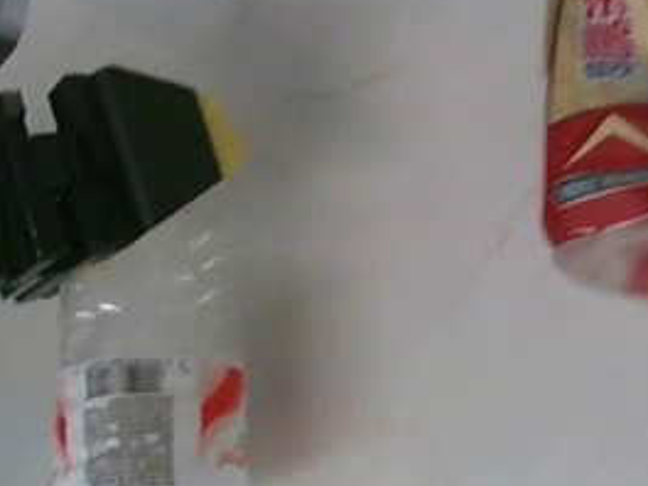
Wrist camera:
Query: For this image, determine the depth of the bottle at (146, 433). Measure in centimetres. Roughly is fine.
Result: 34 cm
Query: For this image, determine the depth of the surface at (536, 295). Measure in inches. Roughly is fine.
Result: 13 in
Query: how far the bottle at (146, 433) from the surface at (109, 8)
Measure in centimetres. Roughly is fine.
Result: 35 cm
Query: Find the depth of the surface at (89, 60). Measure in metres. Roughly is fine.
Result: 0.61 m
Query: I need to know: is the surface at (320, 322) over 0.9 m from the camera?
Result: no
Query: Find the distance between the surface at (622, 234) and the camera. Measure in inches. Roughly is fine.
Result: 10 in
